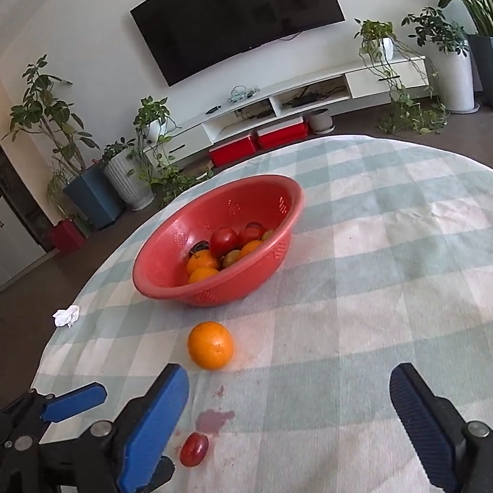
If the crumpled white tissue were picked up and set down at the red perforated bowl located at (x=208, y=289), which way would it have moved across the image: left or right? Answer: right
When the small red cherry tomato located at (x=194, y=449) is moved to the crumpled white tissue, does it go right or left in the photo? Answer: left
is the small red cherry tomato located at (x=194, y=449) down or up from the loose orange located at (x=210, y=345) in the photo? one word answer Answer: down
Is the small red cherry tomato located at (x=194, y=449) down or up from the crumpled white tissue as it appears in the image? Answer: down
